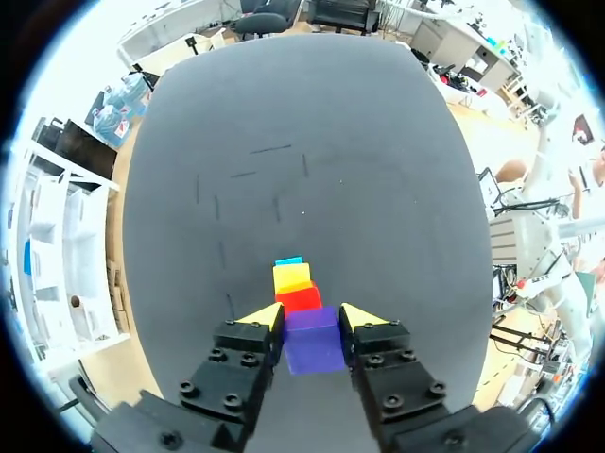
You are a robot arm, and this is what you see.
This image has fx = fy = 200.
Which object, the spot at pixel (269, 316) or the spot at pixel (163, 343), has more distance to the camera? -> The spot at pixel (163, 343) is deeper.
Would you say the spot at pixel (175, 127) is behind the spot at pixel (160, 345), depth-wise, from the camera's view? (yes/no) -> Yes
Give the 3D distance separating the spot at pixel (163, 343) and the spot at pixel (251, 169). -> Just about 32.2 centimeters.
Give an estimate of the distance between the spot at pixel (269, 316) and the spot at pixel (231, 285). -> They're about 18.1 centimeters apart.
Please report the distance between the lens and the spot at pixel (231, 285). -> The spot at pixel (231, 285) sits about 24.3 centimeters away.
